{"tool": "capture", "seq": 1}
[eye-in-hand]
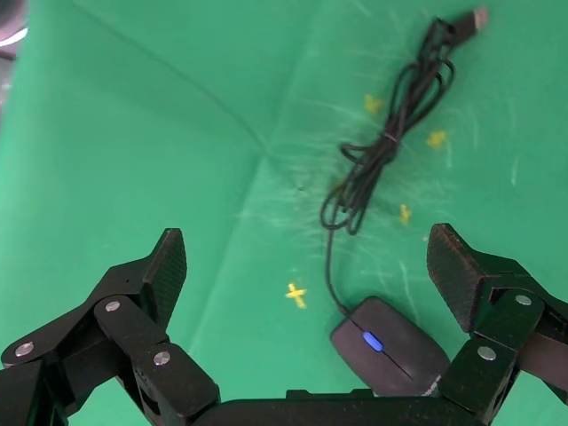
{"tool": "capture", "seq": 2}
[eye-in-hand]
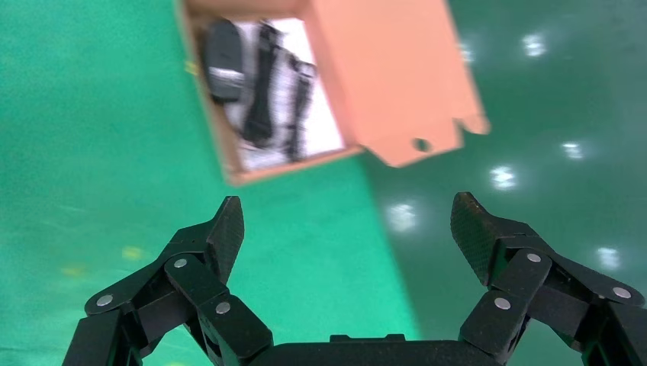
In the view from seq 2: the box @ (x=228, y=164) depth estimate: 43 cm
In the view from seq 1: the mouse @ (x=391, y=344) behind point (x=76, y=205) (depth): 5 cm
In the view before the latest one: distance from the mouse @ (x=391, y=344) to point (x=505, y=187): 15 cm
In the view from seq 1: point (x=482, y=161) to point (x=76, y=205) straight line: 28 cm
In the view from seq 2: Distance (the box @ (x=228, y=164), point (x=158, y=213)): 10 cm
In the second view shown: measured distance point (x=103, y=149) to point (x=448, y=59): 50 cm
